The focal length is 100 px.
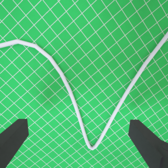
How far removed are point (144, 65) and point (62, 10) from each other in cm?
11.1

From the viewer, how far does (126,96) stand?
13.5cm

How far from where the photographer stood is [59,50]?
0.120 m

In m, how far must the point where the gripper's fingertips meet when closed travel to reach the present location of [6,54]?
0.115

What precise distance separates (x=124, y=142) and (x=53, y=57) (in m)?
0.152

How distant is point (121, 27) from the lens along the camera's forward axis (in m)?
0.117

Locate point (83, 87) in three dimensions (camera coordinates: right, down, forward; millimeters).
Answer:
(-1, 4, 131)

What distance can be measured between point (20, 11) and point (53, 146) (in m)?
0.173

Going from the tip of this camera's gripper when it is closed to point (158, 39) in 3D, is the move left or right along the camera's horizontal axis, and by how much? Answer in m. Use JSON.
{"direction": "right", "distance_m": 0.092}

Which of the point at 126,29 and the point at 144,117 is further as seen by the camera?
the point at 144,117

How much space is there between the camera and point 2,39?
0.379ft

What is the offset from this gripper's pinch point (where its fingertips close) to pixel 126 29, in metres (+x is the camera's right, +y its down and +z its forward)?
(0.052, -0.105, 0.013)

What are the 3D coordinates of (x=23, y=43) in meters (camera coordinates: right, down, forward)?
(-0.066, -0.044, 0.113)

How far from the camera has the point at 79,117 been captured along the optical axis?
5.30 inches

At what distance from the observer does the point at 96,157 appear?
0.507ft

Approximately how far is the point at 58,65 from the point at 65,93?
1.42 inches

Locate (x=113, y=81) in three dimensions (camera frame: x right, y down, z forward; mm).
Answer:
(37, -4, 130)

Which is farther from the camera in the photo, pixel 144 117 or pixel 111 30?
pixel 144 117

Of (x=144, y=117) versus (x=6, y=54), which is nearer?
(x=6, y=54)

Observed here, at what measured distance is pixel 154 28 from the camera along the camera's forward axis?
118mm

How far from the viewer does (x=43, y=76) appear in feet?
0.413

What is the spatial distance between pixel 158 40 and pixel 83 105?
0.388ft

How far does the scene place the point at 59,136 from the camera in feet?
0.474

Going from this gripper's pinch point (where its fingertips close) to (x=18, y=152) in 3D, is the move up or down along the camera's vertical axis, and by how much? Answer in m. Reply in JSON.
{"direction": "down", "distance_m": 0.054}
